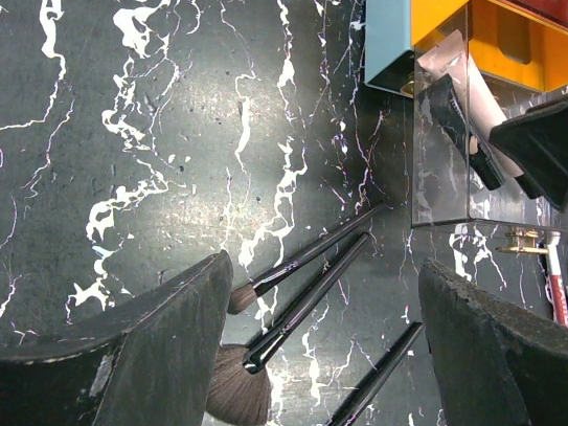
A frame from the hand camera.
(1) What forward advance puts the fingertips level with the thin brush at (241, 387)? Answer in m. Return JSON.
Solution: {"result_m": 0.011}
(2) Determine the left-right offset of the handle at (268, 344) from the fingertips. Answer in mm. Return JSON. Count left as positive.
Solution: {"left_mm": 43}
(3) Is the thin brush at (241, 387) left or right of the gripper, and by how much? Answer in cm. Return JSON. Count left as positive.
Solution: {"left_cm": 6.1}
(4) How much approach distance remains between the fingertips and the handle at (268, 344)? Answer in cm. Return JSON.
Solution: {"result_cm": 4.1}
